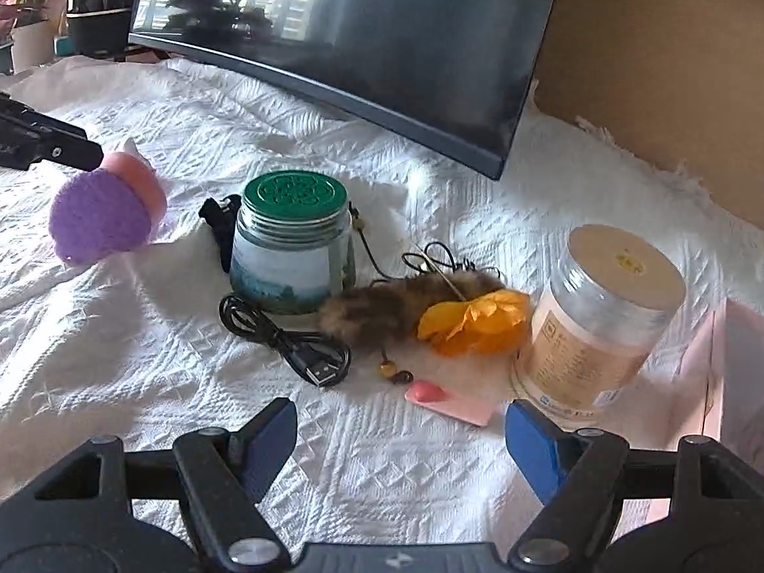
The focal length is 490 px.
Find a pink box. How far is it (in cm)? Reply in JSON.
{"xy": [741, 357], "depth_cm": 29.9}
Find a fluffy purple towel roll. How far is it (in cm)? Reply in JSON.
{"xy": [98, 217], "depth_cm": 29.3}
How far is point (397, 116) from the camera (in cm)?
39.1
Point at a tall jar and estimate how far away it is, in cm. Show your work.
Pixel: (292, 247)
Endpoints: (233, 242), (351, 242)
Size in the image = 351 − 233 = 118 px
Physical size ≈ 7.3 cm
Distance from the camera = focal length × physical size / size in the image = 490 × 7.3 / 118 = 30.3 cm
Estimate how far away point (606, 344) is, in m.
0.237
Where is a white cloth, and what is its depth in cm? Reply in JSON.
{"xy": [25, 354], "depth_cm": 24.3}
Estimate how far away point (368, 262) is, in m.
0.382
